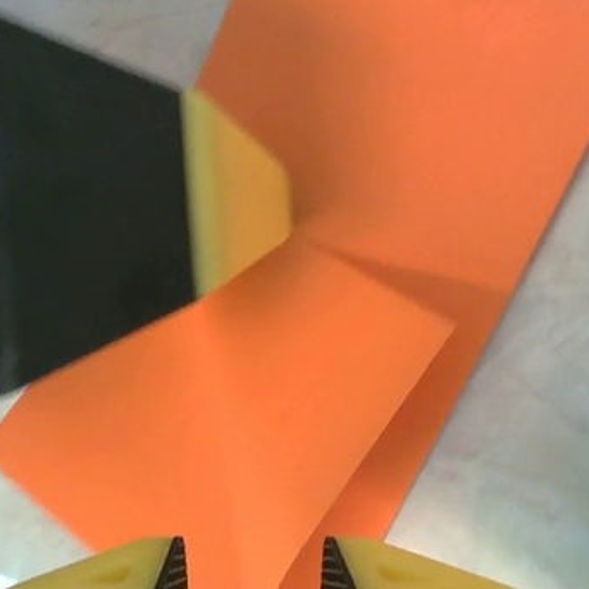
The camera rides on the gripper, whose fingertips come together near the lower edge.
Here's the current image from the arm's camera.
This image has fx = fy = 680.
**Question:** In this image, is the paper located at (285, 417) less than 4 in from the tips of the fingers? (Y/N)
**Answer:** Y

